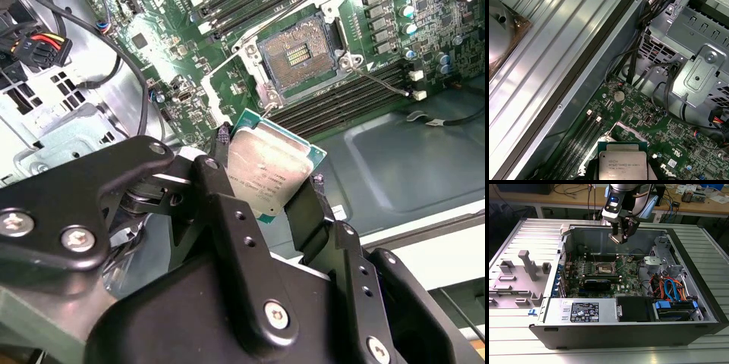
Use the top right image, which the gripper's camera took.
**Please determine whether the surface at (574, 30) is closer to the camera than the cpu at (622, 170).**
no

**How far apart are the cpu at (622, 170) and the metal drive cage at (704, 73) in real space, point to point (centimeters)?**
17.6 centimeters

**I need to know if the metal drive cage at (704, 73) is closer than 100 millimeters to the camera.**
no

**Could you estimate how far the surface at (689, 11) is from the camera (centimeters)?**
24.8 centimeters

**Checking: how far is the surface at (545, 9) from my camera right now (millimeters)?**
376 millimeters

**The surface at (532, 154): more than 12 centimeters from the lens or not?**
yes

